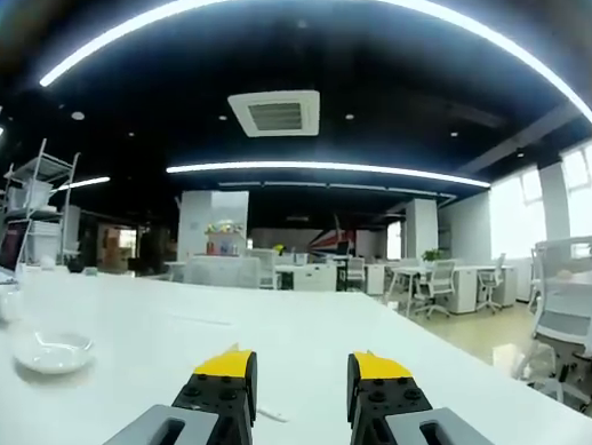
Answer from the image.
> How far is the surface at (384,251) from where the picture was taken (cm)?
491.4 cm from the camera.
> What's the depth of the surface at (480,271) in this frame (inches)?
I'd say 125.6 in.
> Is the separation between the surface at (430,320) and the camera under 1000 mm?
no
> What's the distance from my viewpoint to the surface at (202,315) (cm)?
It's about 56.5 cm away.
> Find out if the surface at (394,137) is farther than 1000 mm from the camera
yes
